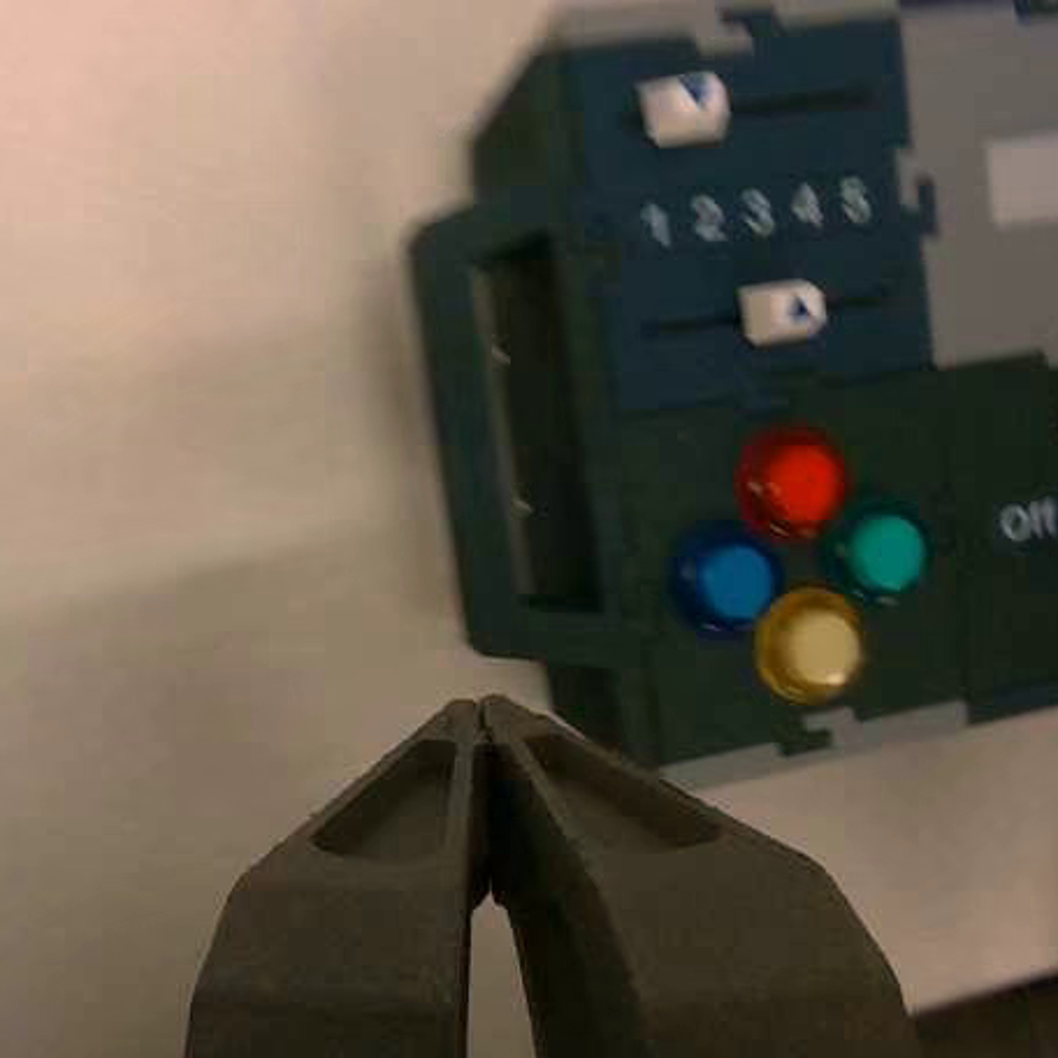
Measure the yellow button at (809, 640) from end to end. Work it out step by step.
True size ≈ 3.4 cm
Endpoints: (809, 585), (809, 704)
Size in the image = 704 − 585 = 119 px
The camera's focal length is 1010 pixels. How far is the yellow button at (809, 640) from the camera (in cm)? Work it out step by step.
Depth = focal length × true size ÷ size in the image = 1010 × 3.4 ÷ 119 = 28.9 cm
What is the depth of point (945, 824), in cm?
39.7
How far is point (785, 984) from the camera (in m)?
0.07
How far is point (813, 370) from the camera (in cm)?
28.4
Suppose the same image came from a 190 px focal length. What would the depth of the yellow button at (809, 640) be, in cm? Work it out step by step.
Depth = focal length × true size ÷ size in the image = 190 × 3.4 ÷ 119 = 5.4 cm
